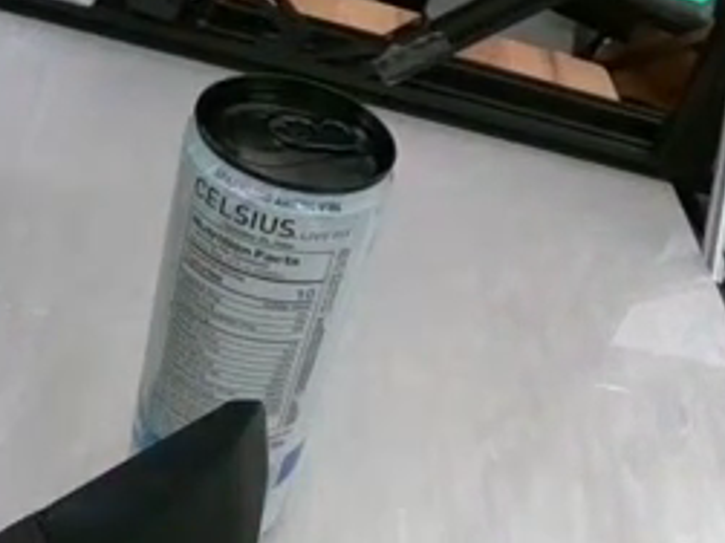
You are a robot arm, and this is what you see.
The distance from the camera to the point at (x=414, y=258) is 483 millimeters.
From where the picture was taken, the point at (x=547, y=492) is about 381 millimeters away.
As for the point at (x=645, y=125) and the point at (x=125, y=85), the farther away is the point at (x=645, y=125).
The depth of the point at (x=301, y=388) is 274 millimeters.
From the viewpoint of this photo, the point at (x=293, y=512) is 342 millimeters away.
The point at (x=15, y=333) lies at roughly 374 millimeters from the camera.
